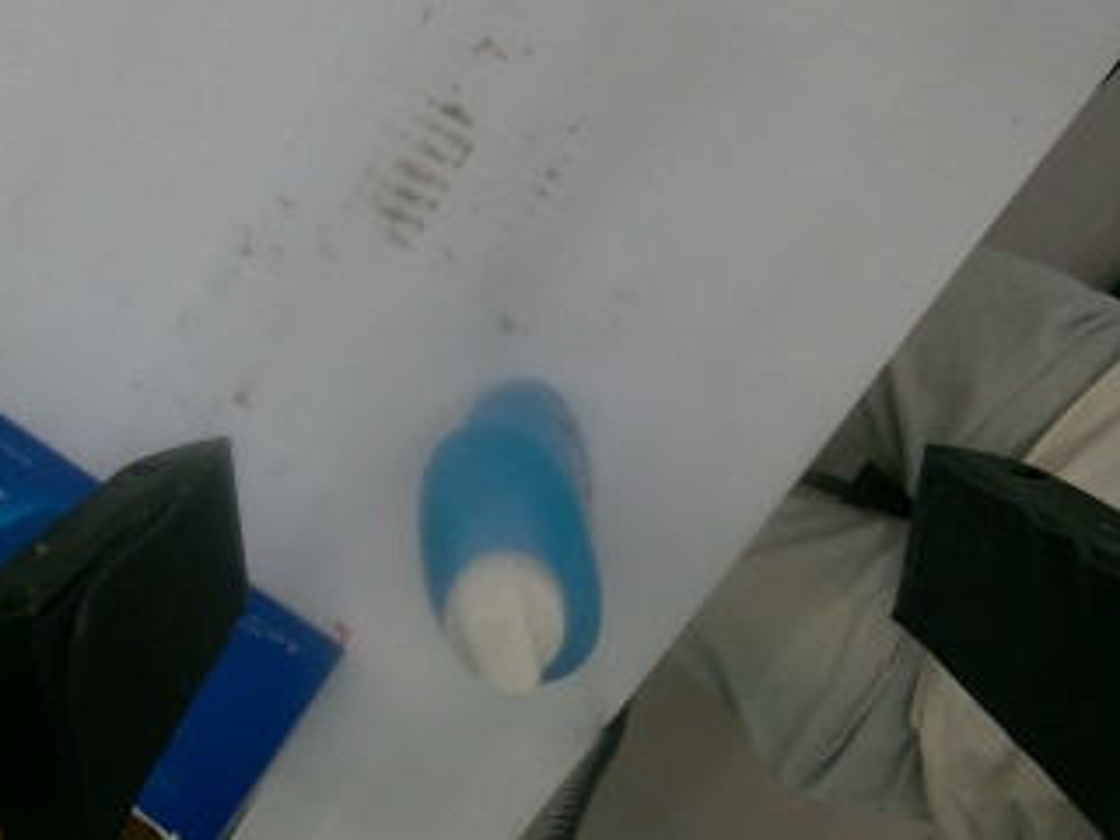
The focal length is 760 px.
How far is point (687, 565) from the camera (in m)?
0.388
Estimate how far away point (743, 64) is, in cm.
35.0
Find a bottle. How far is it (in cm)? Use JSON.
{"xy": [505, 481], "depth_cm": 23.2}
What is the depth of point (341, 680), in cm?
41.6
